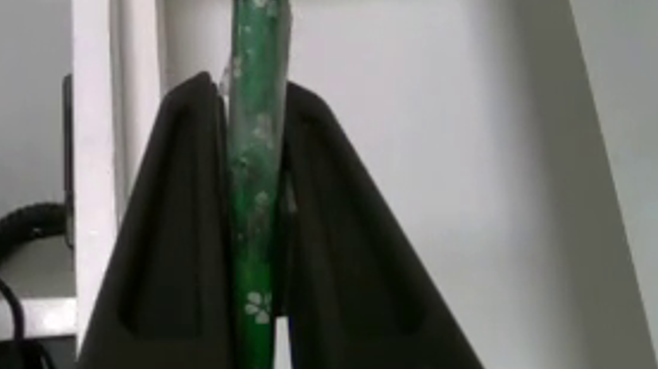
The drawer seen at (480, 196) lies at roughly 48.7 cm from the camera.
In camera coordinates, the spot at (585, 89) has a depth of 50.7 cm.
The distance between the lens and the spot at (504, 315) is 47.1 cm.
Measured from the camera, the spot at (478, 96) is 50.1 cm away.
